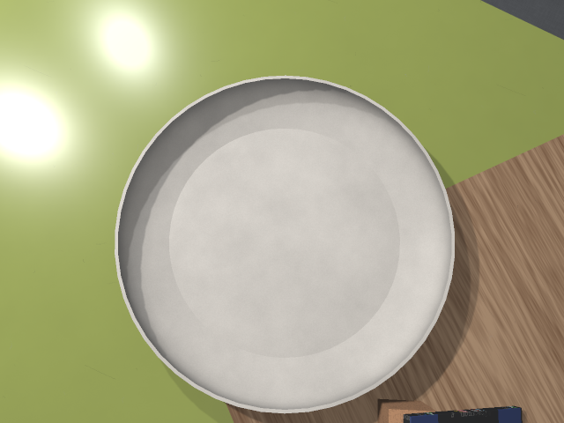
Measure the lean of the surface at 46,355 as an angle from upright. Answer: 90°
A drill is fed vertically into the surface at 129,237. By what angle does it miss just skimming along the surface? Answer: 43°
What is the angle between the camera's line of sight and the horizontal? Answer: 79°
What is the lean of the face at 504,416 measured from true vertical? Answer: 63°
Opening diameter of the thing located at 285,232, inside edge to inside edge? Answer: 22.9 centimeters
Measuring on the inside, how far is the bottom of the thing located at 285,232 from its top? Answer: 2.4 centimeters
